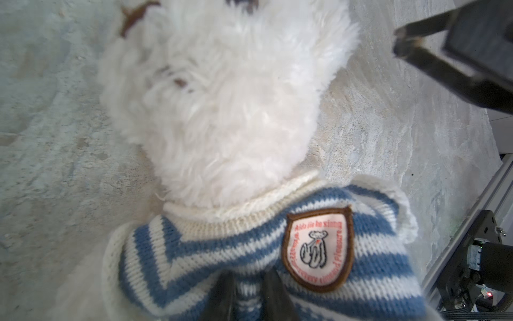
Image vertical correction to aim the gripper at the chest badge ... up
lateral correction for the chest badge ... right
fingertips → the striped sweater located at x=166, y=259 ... 0.040 m
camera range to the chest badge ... 0.080 m
